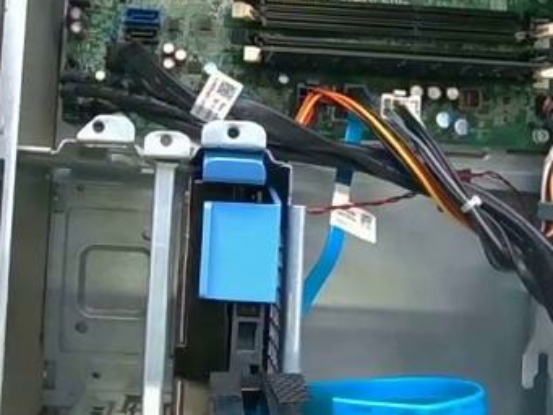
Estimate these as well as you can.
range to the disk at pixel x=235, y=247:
171 millimetres
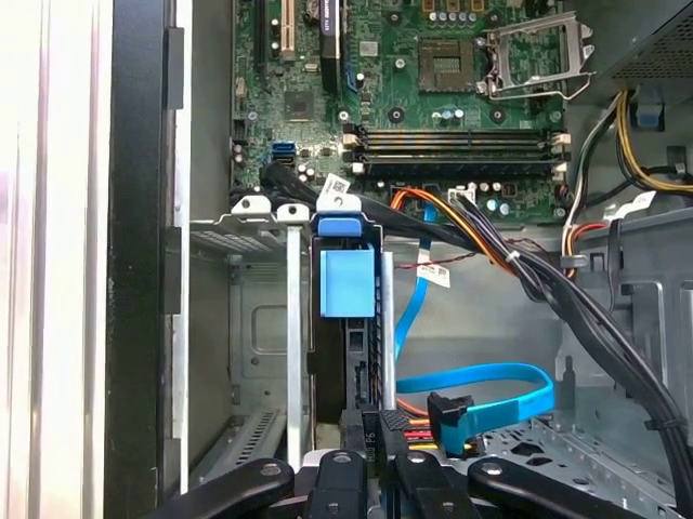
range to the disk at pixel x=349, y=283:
167 millimetres
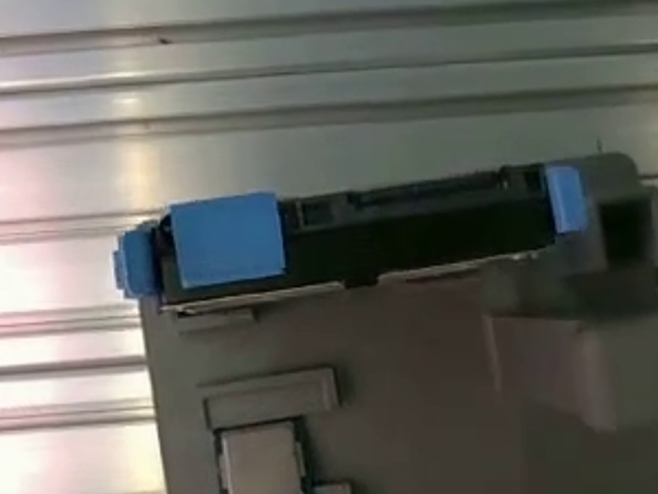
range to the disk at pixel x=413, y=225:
219 millimetres
